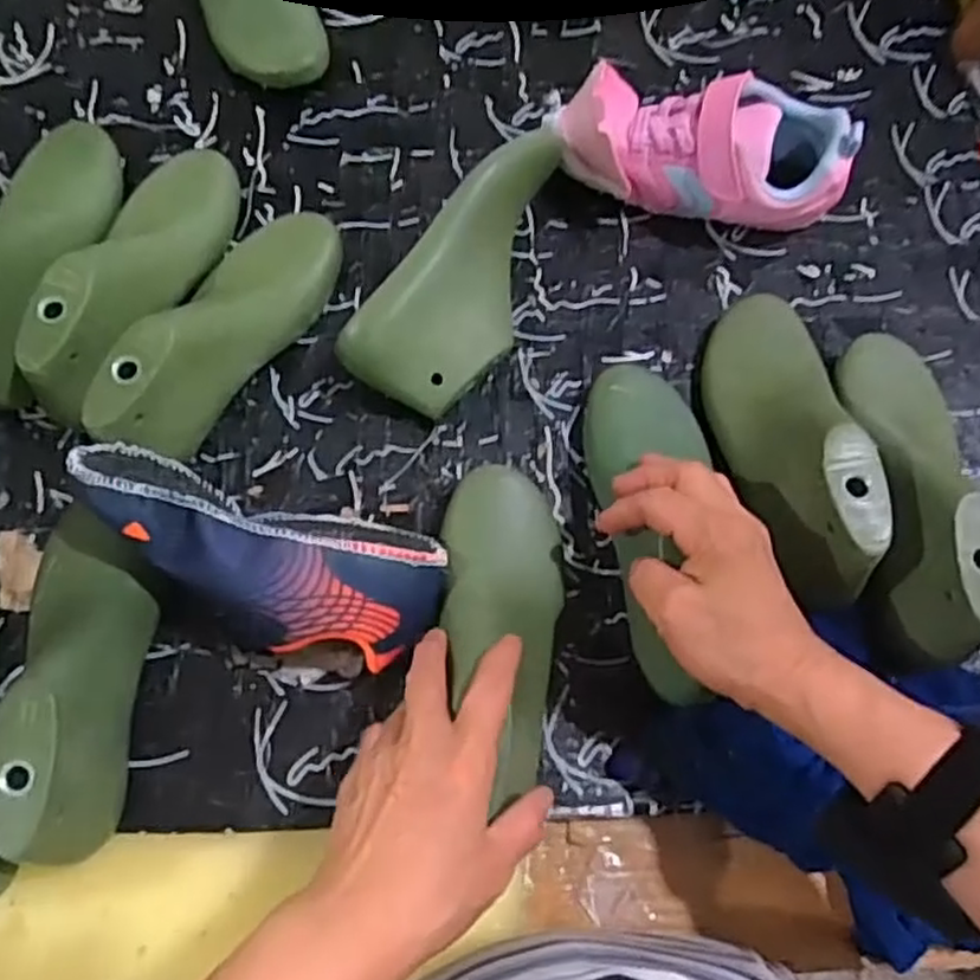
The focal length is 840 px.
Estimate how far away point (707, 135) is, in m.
0.526
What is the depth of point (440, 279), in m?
0.499
